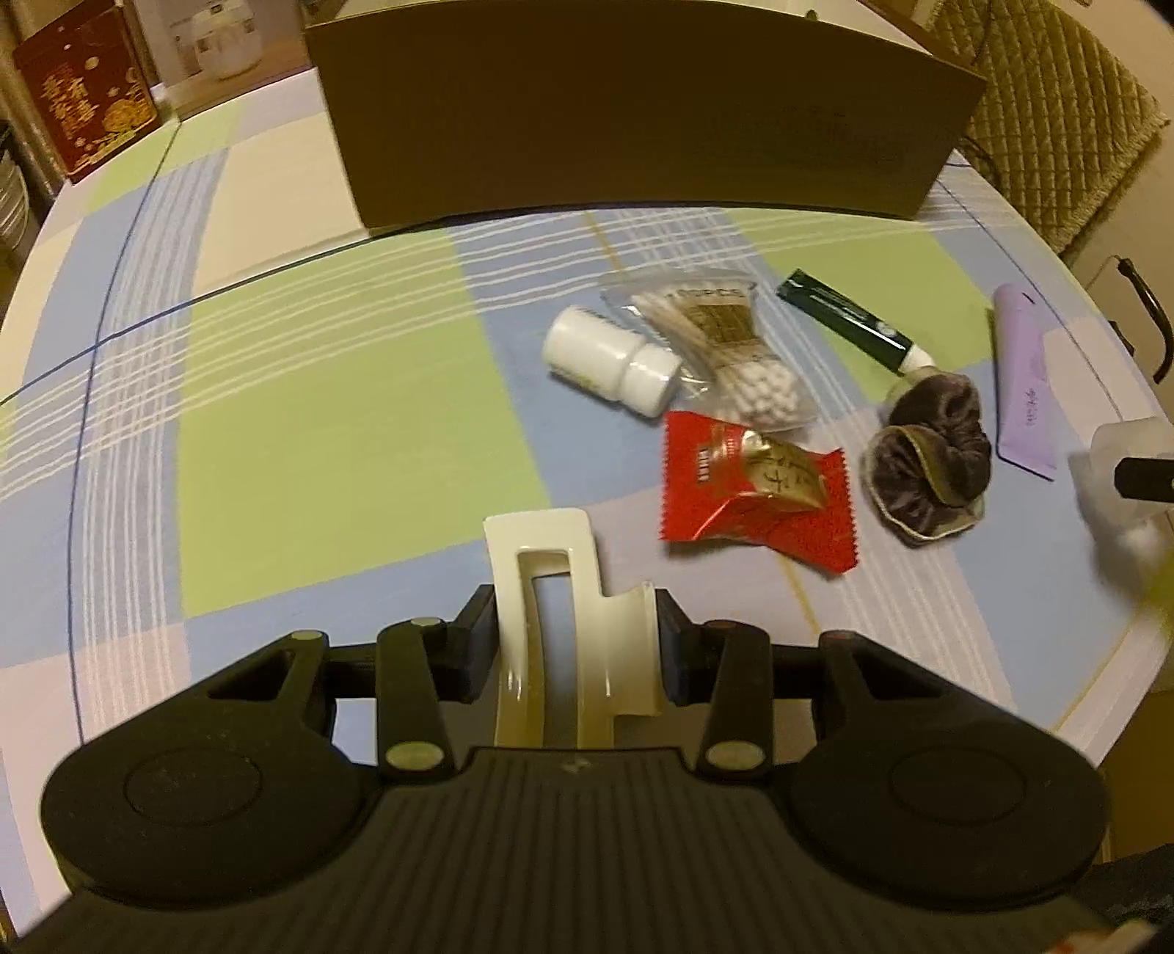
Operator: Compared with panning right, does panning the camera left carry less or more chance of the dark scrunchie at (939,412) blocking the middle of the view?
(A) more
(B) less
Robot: (B) less
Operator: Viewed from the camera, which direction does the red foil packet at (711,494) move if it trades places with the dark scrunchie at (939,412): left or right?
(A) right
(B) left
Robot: (A) right
